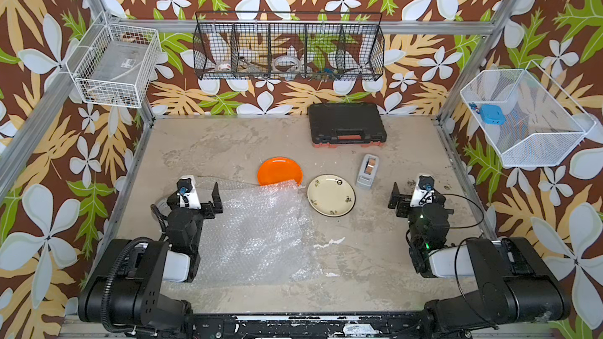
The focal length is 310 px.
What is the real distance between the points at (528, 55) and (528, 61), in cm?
2.3
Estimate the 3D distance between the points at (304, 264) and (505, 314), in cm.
48.5
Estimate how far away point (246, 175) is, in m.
1.052
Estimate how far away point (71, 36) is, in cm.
80.6
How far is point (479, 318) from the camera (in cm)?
47.6
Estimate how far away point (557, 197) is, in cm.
74.2
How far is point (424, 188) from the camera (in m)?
0.771
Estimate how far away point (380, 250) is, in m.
0.901
